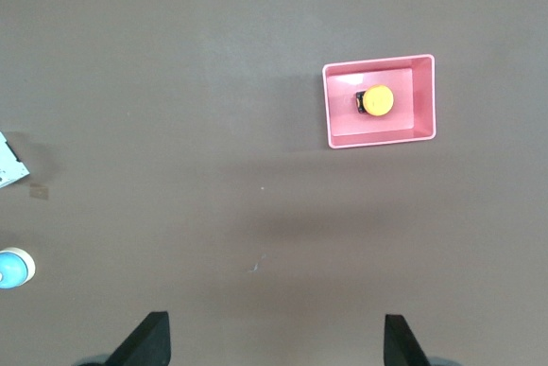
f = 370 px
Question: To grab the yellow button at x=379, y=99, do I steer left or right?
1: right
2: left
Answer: 1

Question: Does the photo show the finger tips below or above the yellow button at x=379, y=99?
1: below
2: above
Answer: 1

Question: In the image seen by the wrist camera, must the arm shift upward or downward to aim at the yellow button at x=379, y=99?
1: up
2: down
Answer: 1

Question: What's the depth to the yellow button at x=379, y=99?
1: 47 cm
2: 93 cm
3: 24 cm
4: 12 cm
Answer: 1

